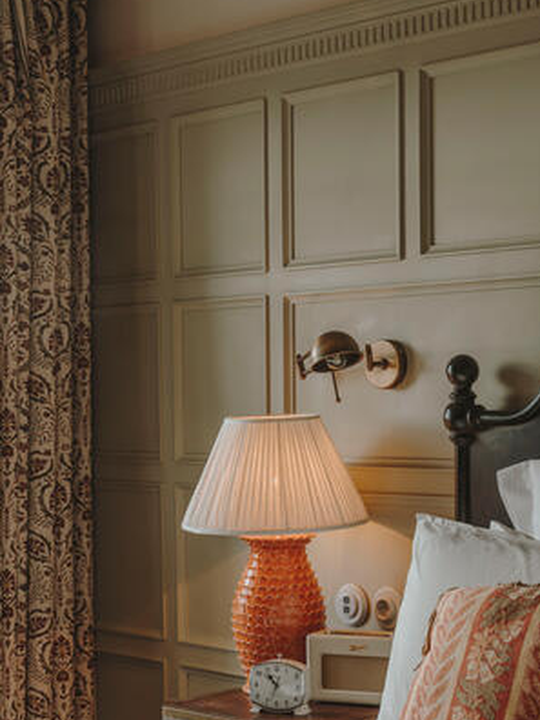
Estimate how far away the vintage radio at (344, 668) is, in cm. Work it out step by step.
Endpoints: (306, 668), (387, 668)
True span ≈ 18.2 cm
Span in the image = 387 - 306 = 81 px
Focal length ≈ 1230 px
Depth = focal length · true span / span in the image = 1230 · 18.2 / 81 = 276.4 cm
